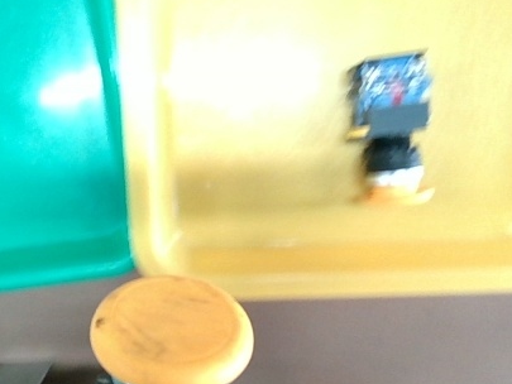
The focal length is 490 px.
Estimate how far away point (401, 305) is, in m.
0.311
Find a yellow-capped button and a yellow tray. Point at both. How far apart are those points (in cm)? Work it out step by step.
Yellow-capped button: at (171, 335), depth ≈ 11.8 cm
Yellow tray: at (244, 34), depth ≈ 27.1 cm
Gap in the image plane ≈ 14.4 cm
Depth gap = 27.1 - 11.8 = 15.3 cm
Distance = sqrt(gap in the image plane^2 + depth gap^2) = sqrt(14.4^2 + 15.3^2) = 21.0 cm
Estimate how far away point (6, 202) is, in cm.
29.5
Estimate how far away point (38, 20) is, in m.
0.270
